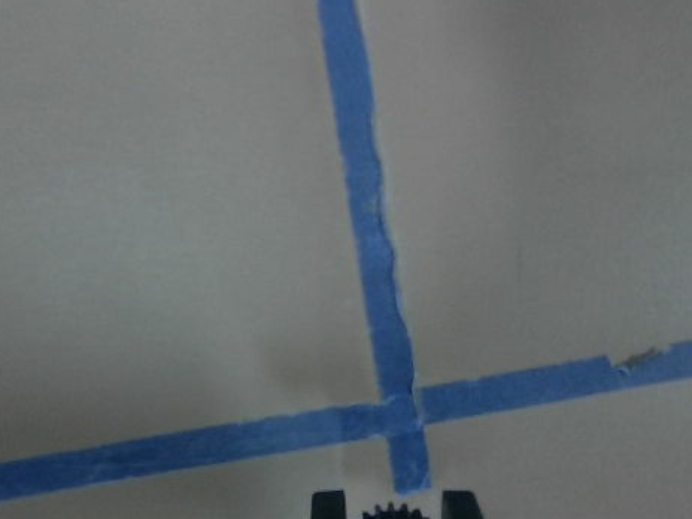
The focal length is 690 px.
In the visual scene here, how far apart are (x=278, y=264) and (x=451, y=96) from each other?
2.28 inches

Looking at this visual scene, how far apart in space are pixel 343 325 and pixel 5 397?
0.09 m

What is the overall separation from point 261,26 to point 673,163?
105 mm

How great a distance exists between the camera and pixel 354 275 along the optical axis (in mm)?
170

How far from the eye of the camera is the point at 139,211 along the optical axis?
16.5 cm

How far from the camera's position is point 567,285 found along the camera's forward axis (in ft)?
0.57

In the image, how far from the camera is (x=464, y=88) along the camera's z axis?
16.7 centimetres

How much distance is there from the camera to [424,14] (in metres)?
0.16

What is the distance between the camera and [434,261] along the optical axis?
0.561ft

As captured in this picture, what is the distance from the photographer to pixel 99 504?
0.566ft

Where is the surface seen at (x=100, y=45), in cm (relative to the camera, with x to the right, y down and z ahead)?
(-5.6, -4.9, 16.0)

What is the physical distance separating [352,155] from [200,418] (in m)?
0.07

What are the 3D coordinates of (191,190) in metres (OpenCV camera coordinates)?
(-0.037, -0.016, 0.165)

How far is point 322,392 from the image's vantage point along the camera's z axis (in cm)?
17.3

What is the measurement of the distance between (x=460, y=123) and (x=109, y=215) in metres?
0.09

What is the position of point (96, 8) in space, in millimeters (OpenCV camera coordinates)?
(-57, -57, 159)

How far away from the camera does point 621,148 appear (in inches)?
6.74

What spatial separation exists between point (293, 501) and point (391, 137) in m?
0.10
